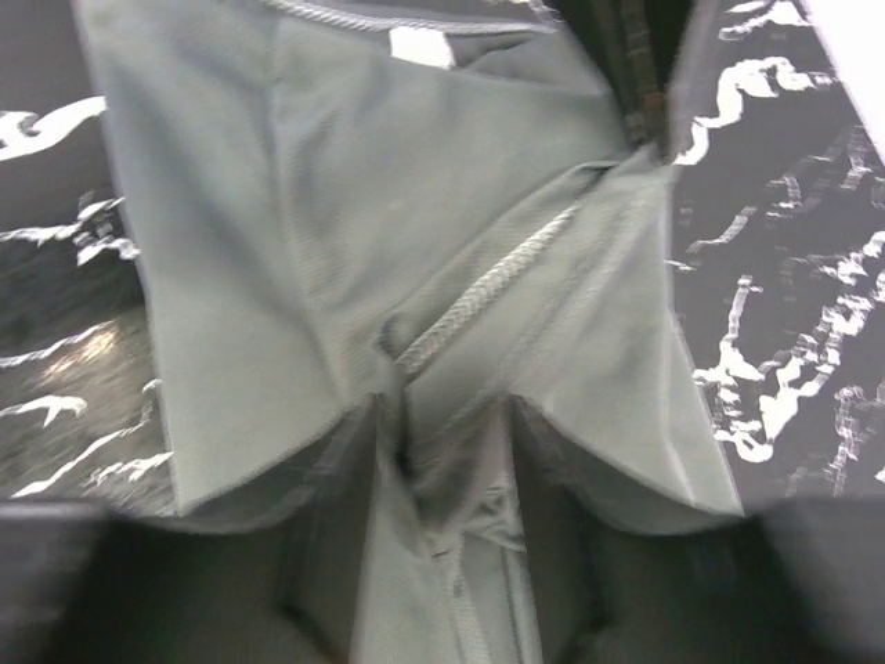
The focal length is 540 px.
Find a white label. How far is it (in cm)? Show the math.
Pixel: (416, 44)
Edges: (390, 41), (451, 51)
Size in pixels = sqrt((451 - 390)^2 + (51 - 41)^2) = 62 px
Actual size: about 2.6 cm
Distance from the camera = focal length * actual size / size in pixels = 540 * 2.6 / 62 = 22.6 cm
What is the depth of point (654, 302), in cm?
22.9
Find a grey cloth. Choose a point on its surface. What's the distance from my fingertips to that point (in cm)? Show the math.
Where the fingertips would meet: at (441, 408), depth: about 14.9 cm
Grey cloth: at (324, 187), depth: about 19.2 cm
Forward = object depth - fingertip depth = 19.2 - 14.9 = 4.3 cm
Right of the fingertips: about -4.2 cm
Down from the fingertips: about -7.3 cm
Total distance = sqrt(forward^2 + right^2 + down^2) = sqrt(4.3^2 + (-4.2)^2 + (-7.3)^2) = 9.5 cm
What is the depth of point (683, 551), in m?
0.043
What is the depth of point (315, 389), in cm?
18.5
